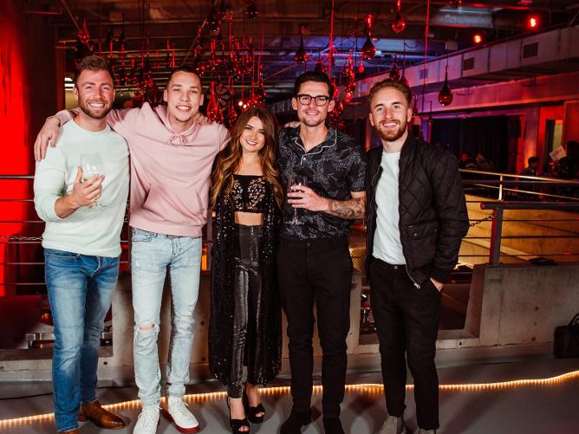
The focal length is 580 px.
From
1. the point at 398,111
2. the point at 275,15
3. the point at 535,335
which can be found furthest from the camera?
the point at 275,15

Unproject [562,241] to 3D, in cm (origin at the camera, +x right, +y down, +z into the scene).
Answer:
(465, 41, 1019)

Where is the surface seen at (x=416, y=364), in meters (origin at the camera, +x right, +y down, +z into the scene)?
(0.58, 0.68, 2.71)

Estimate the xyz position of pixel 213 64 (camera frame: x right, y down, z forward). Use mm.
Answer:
(-1246, -2499, 9359)

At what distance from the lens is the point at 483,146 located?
18.9 m

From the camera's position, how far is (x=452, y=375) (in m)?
3.88

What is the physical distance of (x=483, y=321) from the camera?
4202 millimetres

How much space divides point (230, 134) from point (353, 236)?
32.9ft

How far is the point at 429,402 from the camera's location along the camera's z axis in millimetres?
2702

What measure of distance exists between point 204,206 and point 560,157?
10.4 m

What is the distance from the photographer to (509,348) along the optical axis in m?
4.26

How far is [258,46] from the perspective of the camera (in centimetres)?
1435

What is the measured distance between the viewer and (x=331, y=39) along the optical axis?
24.5 ft

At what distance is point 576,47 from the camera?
457 inches

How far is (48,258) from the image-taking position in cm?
252

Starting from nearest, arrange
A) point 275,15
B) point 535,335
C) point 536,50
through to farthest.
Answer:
point 535,335 < point 275,15 < point 536,50

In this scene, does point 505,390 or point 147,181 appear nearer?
point 147,181

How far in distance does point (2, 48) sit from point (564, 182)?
308 inches

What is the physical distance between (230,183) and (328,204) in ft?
1.60

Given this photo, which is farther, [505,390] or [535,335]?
[535,335]

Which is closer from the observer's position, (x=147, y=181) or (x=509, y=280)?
(x=147, y=181)

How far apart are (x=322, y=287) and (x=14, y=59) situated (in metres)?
8.10

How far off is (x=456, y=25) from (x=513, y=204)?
8820mm
